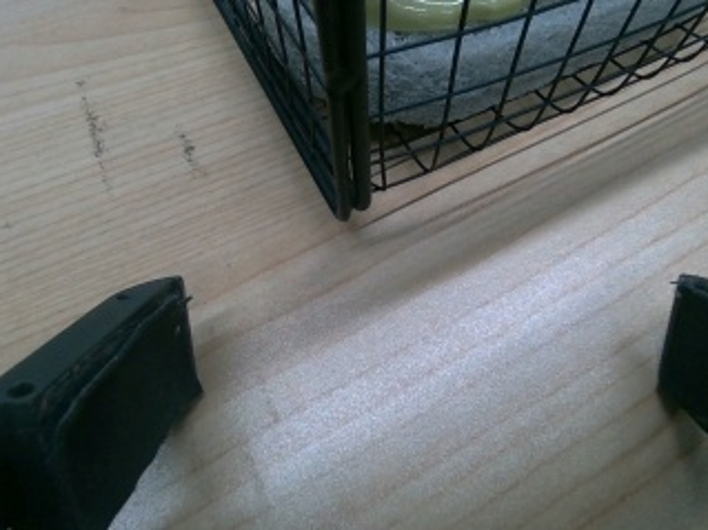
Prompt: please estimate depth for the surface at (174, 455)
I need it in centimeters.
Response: 9.4cm

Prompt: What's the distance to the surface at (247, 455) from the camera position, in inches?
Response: 3.7in

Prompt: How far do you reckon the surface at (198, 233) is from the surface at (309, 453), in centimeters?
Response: 5.7cm

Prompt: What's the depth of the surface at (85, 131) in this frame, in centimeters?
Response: 13.1cm

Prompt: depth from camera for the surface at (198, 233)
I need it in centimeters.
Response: 11.5cm

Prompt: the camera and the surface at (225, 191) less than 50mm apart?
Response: no

